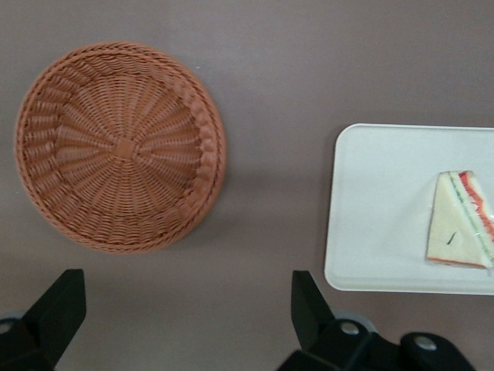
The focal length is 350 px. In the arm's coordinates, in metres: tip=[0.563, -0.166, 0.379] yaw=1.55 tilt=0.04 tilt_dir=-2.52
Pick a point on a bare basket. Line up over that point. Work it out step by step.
Bare basket: pixel (121, 147)
Where the gripper would land: (212, 168)
Error right in the image ≈ -0.136 m
Error up in the image ≈ 0.025 m
Image right, in the arm's axes = (cos(yaw), sin(yaw)) = (cos(1.55), sin(1.55)) = (0.021, 1.000)
Image up, in the arm's axes = (-sin(yaw), cos(yaw)) = (-1.000, 0.021)
Move = error right × image right + error up × image up = -0.136 × (0.021, 1.000) + 0.025 × (-1.000, 0.021) = (-0.028, -0.135) m
Goal = tip + move = (0.563, -0.166) + (-0.028, -0.135) = (0.535, -0.301) m
Distance to move = √((-0.028)² + (-0.135)²) = 0.138 m
Lined up before the move (within 0.02 m)? 0.138 ≥ 0.02, so no
